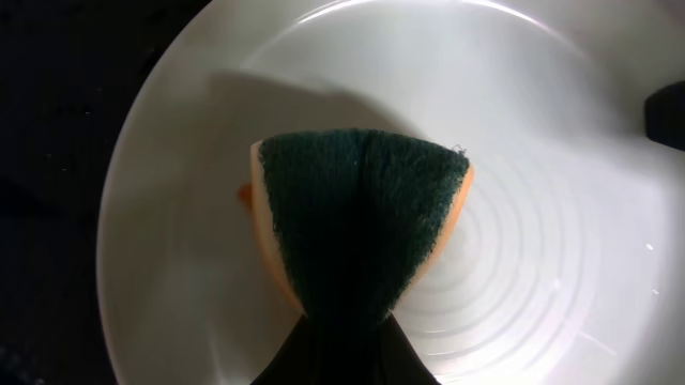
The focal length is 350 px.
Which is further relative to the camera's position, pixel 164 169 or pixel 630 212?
pixel 630 212

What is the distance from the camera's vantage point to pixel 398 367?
0.059 metres

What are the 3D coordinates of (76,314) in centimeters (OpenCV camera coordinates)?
(-8.2, 3.7, 10.5)

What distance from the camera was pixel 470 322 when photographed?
114 mm

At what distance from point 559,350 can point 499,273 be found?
35 millimetres

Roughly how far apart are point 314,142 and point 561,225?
0.094 meters

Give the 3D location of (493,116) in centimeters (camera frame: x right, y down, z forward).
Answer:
(5.3, -2.7, 12.3)

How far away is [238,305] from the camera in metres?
0.104

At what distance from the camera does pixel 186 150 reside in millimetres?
107

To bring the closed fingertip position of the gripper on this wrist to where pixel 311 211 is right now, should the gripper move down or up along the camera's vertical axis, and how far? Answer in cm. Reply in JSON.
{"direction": "up", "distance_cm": 3.0}

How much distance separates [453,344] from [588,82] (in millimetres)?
105

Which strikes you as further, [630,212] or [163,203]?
[630,212]

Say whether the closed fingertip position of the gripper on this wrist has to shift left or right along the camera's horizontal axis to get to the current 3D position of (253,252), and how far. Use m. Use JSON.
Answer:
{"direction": "left", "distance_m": 0.027}

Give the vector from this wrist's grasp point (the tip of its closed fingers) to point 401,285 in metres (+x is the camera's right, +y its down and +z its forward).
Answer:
(0.013, -0.014, -0.020)

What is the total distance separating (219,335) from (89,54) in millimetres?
100

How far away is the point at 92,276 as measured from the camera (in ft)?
0.350

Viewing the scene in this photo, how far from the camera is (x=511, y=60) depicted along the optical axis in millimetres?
123

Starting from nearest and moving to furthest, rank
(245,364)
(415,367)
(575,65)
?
(415,367)
(245,364)
(575,65)

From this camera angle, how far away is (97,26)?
114mm

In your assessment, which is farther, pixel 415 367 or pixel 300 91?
pixel 300 91

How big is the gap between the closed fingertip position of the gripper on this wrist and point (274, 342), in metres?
0.025

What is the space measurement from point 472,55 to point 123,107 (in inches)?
4.72

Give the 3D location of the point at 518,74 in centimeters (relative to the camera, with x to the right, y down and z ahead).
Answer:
(6.2, -4.2, 12.3)

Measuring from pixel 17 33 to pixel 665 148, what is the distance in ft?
0.732

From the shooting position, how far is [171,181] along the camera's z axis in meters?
0.105

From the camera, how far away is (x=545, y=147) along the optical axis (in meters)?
0.122

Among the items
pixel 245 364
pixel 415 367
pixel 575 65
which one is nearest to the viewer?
pixel 415 367
